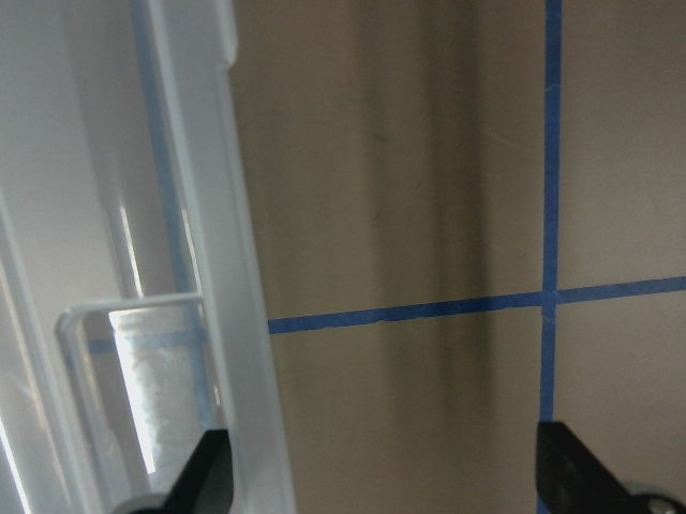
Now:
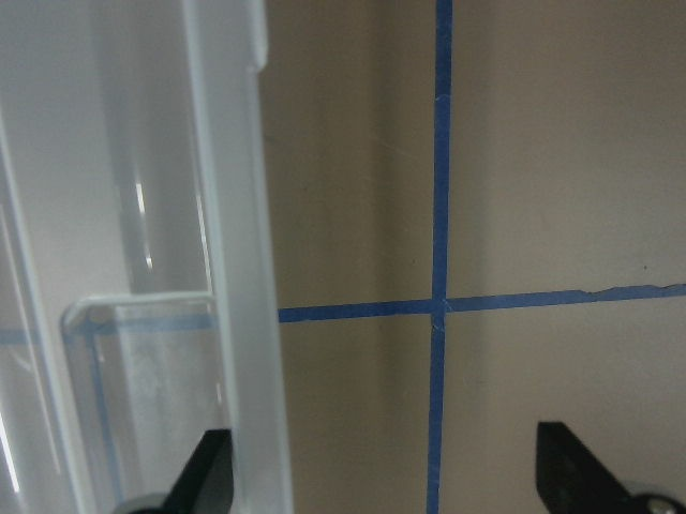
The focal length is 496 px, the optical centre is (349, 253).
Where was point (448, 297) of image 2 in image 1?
[559, 288]
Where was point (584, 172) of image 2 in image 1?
out of view
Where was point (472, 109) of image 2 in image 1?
[582, 98]
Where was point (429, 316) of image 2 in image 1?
[540, 309]
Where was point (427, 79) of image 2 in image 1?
[537, 70]
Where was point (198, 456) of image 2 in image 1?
on the gripper
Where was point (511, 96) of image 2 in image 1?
[622, 82]
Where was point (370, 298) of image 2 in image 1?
[481, 292]
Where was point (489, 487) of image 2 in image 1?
hidden
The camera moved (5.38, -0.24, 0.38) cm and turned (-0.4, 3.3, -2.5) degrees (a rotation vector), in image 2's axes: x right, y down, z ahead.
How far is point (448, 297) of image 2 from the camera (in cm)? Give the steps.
Same point in image 1: (559, 288)
Lens distortion: small
With the camera's turn undone = (559, 288) rotated by (0.4, -3.3, 2.5) degrees = (524, 292)
Shift in x = 524 - 448 = 76 px
Pixels from centre = 524 - 349 = 175 px
Depth = (focal length · move right - pixels from centre · move ahead) / shift = (496 · 5.38 - 175 · 0.38) / 76 = (2668.48 - 66.5) / 76 = 2601.98 / 76 = 34.2 cm
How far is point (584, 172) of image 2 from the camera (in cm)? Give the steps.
Same point in image 1: out of view, so can't triangulate
Depth by eye ≈ 32.7 cm
